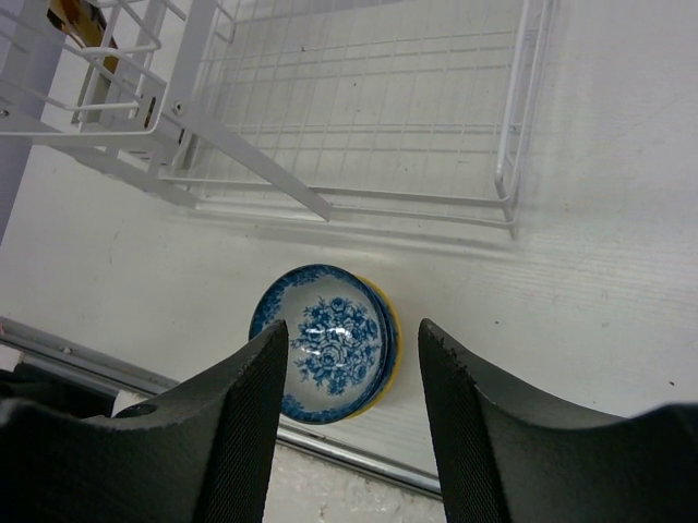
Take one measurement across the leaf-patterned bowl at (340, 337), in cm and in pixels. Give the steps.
Real size: about 11.7 cm
Opposite edges: (293, 269), (354, 410)
Apparent size = sqrt((354 - 293)^2 + (410 - 269)^2) = 154 px
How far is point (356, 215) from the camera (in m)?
0.43
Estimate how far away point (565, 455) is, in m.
0.05
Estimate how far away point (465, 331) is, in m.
0.37
